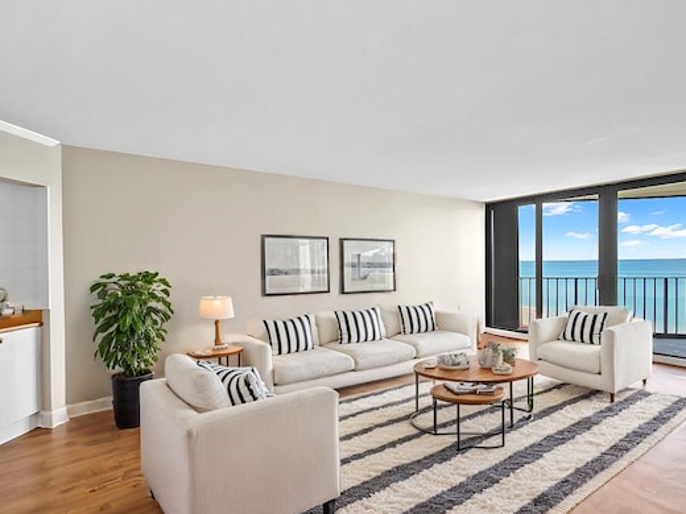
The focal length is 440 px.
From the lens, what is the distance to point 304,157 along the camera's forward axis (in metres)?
4.45

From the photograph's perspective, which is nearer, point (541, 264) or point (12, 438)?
point (12, 438)

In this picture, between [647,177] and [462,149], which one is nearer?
[462,149]

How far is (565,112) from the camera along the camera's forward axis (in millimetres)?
3134

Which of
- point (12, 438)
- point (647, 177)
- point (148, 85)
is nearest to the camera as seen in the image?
point (148, 85)

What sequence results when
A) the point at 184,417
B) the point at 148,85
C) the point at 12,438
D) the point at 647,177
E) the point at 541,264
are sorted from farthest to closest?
the point at 541,264 → the point at 647,177 → the point at 12,438 → the point at 148,85 → the point at 184,417

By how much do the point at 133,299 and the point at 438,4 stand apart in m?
3.23

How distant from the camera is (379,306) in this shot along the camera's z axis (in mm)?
6018

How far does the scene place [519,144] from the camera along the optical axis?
3981 millimetres

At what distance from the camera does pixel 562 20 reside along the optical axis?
194 cm

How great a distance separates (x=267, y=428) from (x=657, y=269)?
7.93 metres

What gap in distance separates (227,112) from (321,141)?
94cm

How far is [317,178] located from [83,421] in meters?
3.45

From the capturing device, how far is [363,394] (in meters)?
4.45

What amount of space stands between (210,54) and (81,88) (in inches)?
39.9

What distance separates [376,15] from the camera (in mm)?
1918

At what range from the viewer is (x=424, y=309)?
587 centimetres

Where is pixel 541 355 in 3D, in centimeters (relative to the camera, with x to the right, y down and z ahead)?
(217, 107, 471)

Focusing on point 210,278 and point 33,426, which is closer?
point 33,426

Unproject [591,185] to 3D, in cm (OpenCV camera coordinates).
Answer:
(349, -101, 604)

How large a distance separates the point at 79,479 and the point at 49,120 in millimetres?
2501

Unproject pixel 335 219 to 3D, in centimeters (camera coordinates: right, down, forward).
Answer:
(-9, -49, 574)

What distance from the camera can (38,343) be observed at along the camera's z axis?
3.83m
